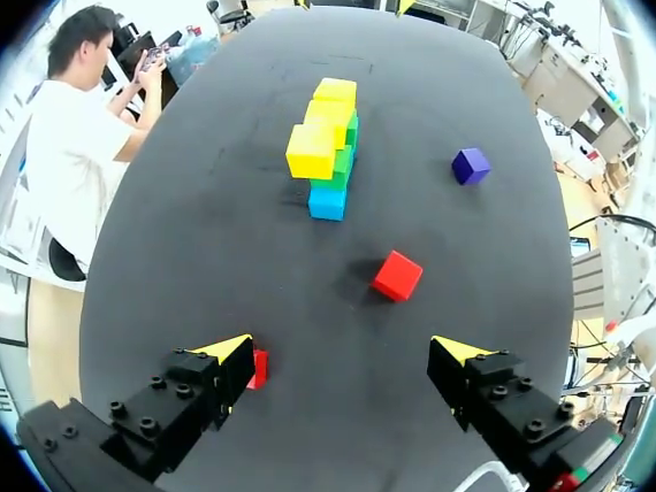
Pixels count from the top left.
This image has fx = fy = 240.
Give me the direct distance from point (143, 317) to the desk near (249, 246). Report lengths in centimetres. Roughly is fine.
Approx. 16 cm.
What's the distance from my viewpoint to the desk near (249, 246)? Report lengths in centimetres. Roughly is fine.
Approx. 23 cm.
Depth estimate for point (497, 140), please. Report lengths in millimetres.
Approx. 268 mm.
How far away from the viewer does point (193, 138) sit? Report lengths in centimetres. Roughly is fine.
Approx. 28 cm.
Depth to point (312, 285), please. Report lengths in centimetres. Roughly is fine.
Approx. 22 cm.
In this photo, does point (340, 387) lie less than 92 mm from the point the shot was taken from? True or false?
False.
